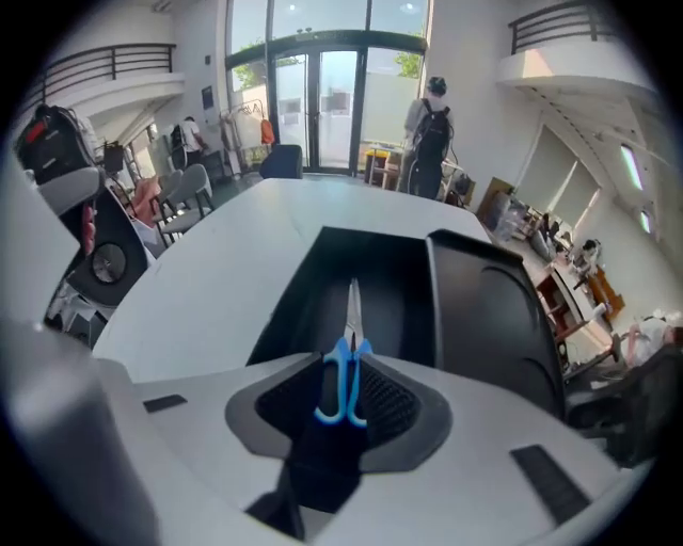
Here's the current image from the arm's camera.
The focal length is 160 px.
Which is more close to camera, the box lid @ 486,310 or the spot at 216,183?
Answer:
The box lid @ 486,310
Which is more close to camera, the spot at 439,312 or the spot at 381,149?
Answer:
The spot at 439,312
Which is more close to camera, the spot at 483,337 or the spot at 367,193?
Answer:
The spot at 483,337
